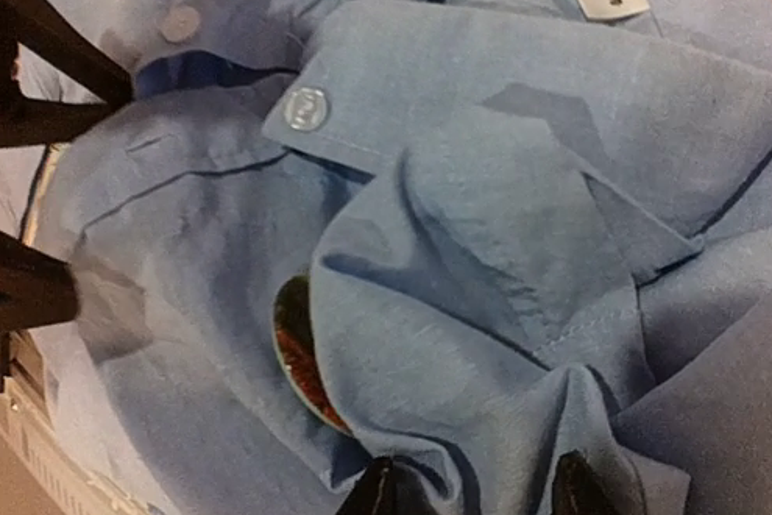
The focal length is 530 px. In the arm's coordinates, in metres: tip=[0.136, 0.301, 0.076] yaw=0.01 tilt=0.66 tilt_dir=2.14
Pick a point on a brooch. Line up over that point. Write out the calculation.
Brooch: pixel (297, 356)
Going straight down, the gripper lands at: (473, 479)
Gap right in the image: about -0.033 m
Gap up in the image: about 0.024 m
Image right, in the arm's axes = (cos(yaw), sin(yaw)) = (cos(0.01), sin(0.01)) = (1.000, 0.010)
Image up, in the arm's axes = (-sin(yaw), cos(yaw)) = (-0.010, 1.000)
Move = gap right * image right + gap up * image up = -0.033 * (1.000, 0.010) + 0.024 * (-0.010, 1.000) = (-0.033, 0.024) m
Target = tip + move = (0.136, 0.301) + (-0.033, 0.024) = (0.103, 0.325) m
Length of the move = sqrt((-0.033)^2 + 0.024^2) = 0.041 m
Lined up already (within 0.02 m)? 0.041 >= 0.02, so no
